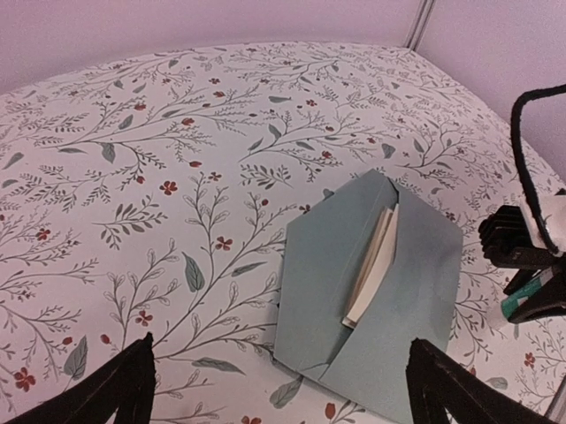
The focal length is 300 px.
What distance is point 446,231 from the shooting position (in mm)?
282

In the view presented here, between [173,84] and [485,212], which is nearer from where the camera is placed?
[485,212]

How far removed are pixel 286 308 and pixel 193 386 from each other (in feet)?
0.279

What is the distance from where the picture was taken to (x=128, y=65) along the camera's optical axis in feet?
1.336

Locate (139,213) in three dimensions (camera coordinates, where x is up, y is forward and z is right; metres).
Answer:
(-0.005, 0.244, -0.123)

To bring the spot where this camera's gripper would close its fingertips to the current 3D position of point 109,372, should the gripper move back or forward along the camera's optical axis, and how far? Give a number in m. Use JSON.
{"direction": "back", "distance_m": 0.027}

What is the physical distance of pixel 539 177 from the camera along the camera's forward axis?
42.6 cm

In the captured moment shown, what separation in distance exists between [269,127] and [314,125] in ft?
0.193

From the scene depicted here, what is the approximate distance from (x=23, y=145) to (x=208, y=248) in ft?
0.917

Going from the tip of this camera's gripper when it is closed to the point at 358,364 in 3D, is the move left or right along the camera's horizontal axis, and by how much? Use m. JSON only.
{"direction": "right", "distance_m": 0.053}

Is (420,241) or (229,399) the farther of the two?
(420,241)

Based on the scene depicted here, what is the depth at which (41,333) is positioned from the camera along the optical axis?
16.1cm

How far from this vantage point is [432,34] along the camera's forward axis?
27.11 inches

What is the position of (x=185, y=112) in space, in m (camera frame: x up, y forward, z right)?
(0.116, 0.343, -0.116)

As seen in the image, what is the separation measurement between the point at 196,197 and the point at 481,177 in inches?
15.21

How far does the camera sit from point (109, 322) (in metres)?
0.181

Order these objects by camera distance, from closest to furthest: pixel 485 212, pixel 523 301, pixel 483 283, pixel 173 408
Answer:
1. pixel 173 408
2. pixel 523 301
3. pixel 483 283
4. pixel 485 212

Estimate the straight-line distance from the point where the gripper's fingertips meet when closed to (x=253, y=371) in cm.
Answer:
10.6

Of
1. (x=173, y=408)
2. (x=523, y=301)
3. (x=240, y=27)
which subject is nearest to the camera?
(x=173, y=408)

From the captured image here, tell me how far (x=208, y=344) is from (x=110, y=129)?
10.47 inches

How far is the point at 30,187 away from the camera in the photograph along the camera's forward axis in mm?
236

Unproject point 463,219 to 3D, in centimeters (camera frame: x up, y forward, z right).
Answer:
(-1.4, 30.8, 21.4)

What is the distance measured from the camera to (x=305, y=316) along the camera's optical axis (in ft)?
0.670

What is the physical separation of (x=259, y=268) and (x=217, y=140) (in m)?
0.157

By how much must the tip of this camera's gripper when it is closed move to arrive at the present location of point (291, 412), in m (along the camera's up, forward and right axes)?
(-0.082, 0.073, 0.007)

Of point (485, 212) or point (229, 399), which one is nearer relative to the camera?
point (229, 399)

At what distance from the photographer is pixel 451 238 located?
0.281 metres
